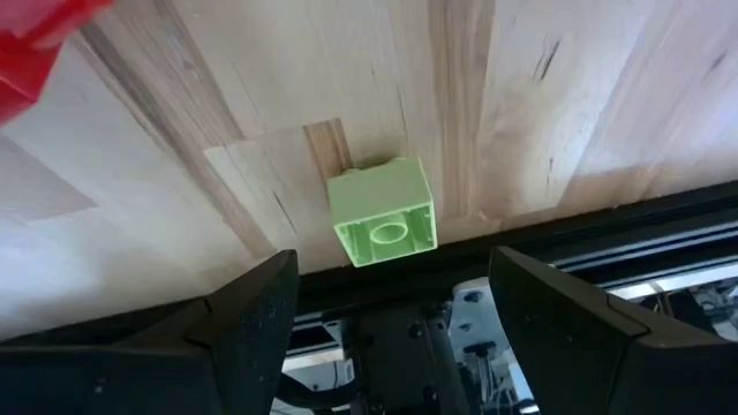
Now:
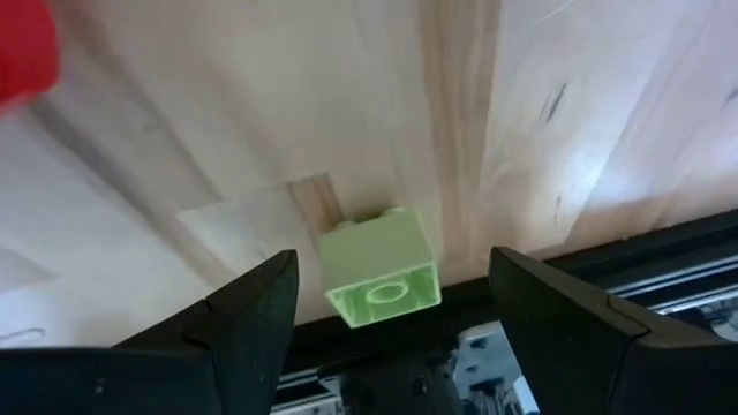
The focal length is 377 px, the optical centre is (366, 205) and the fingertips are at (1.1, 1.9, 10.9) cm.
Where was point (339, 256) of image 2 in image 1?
[346, 197]
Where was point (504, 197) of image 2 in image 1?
[499, 155]
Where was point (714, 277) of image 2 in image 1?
[697, 247]
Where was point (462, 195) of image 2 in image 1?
[461, 150]
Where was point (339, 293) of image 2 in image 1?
[345, 228]
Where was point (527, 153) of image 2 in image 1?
[521, 111]
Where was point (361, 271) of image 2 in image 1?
[365, 209]
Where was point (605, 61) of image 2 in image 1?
[595, 23]
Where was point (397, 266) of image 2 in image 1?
[398, 205]
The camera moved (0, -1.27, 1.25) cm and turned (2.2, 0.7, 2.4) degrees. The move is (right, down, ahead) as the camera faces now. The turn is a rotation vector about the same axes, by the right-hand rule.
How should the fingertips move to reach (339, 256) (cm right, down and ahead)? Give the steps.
Same point in image 1: (346, 197)
Lens distortion: small
Without the rotation = (346, 197) rotated by (-2.2, -0.7, -2.4) degrees = (341, 212)
Parallax in y = 212 − 256 = -44 px
Pixels from centre = 212 − 205 = 7 px
Depth = (focal length × move down − pixels from centre × move ahead) ÷ parallax = (377 × (-1.27) − 7 × 1.25) ÷ (-44) = (-478.79 − 8.75) ÷ (-44) = -487.54 ÷ (-44) = 11.1 cm
Right of the camera = (x − centre x) × depth ÷ focal length = (339 − 366) × 11.1 ÷ 377 = -0.8 cm
Down from the camera = (y − centre y) × depth ÷ focal length = (256 − 205) × 11.1 ÷ 377 = 1.5 cm
From the fingertips = (right, down, depth) − fingertips = (-0.8, 1.5, 11.1) − (1.1, 1.9, 10.9) = (-1.9, -0.4, 0.2) cm
Is that point where the fingertips would close? yes
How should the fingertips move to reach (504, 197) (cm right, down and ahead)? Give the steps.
Same point in image 1: (499, 155)
Lens distortion: small
Without the rotation = (499, 155) rotated by (-2.2, -0.7, -2.4) degrees = (491, 164)
Parallax in y = 164 − 197 = -33 px
Pixels from centre = 164 − 205 = -41 px
Depth = (focal length × move down − pixels from centre × move ahead) ÷ parallax = (377 × (-1.27) − (-41) × 1.25) ÷ (-33) = (-478.79 − (-51.25)) ÷ (-33) = -427.54 ÷ (-33) = 13.0 cm
Right of the camera = (x − centre x) × depth ÷ focal length = (504 − 366) × 13.0 ÷ 377 = 4.8 cm
Down from the camera = (y − centre y) × depth ÷ focal length = (197 − 205) × 13.0 ÷ 377 = -0.3 cm
From the fingertips = (right, down, depth) − fingertips = (4.8, -0.3, 13.0) − (1.1, 1.9, 10.9) = (3.7, -2.2, 2.1) cm
Is that point where the fingertips would close? no
